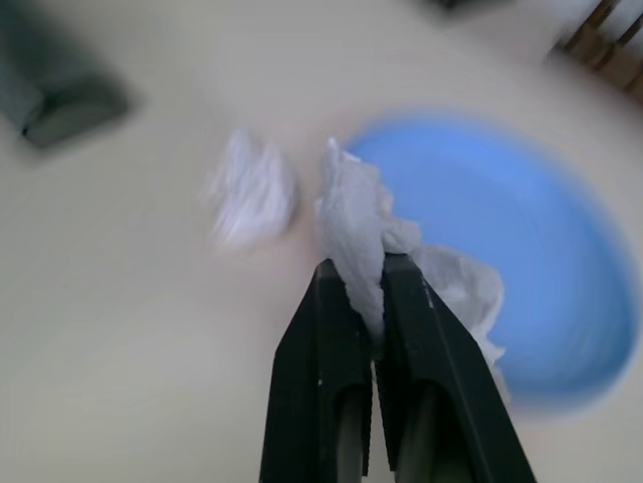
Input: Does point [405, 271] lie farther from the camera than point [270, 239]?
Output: no
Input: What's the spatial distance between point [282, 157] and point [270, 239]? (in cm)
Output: approx. 6 cm
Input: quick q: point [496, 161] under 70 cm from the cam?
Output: yes
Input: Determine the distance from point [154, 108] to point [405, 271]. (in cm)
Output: approx. 25 cm
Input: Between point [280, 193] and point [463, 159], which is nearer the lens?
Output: point [280, 193]
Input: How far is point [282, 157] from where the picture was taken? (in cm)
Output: approx. 25 cm
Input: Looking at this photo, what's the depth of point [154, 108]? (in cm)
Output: approx. 27 cm
